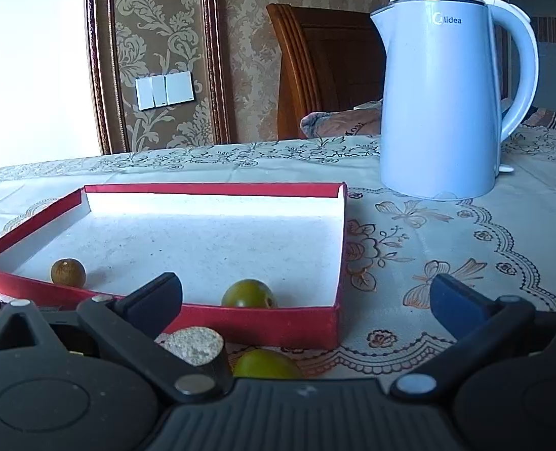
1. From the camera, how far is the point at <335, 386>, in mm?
58
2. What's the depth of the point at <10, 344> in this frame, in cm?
6.8
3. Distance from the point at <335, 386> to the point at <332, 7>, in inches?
63.5
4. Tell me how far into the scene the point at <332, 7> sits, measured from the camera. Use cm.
136.2
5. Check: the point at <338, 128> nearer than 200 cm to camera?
yes
